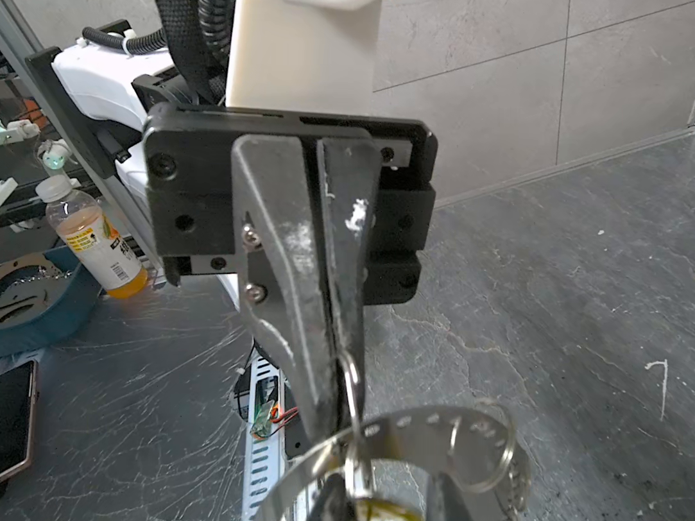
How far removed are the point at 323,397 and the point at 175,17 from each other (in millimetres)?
168

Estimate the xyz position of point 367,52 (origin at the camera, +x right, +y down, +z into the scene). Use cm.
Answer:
(0.7, -6.3, 13.7)

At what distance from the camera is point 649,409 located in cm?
41.2

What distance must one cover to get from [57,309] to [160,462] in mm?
300

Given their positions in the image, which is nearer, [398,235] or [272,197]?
[272,197]

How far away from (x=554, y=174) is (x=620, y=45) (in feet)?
0.729

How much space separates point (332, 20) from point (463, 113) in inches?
24.93

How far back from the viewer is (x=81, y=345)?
2.284ft

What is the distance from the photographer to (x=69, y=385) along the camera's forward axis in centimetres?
64.4

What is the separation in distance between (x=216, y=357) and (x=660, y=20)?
838 mm

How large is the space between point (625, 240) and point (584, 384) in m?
0.232

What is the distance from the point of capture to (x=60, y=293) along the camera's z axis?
2.396 ft

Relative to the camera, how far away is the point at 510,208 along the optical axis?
66.9 centimetres

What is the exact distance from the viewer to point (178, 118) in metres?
0.136

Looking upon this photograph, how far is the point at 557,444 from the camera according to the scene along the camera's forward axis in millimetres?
415

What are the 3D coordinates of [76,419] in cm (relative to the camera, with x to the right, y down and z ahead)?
(-34.4, 19.0, 59.9)

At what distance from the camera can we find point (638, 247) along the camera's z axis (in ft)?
1.800

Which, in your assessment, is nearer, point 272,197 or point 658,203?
point 272,197

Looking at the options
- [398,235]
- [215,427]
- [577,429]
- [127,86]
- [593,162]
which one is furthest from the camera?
[593,162]

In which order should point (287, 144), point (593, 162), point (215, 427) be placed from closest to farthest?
point (287, 144), point (215, 427), point (593, 162)

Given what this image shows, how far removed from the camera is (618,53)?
2.200 ft

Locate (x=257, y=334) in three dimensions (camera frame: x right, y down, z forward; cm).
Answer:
(-3.0, 2.4, 15.4)

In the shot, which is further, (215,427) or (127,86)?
(215,427)
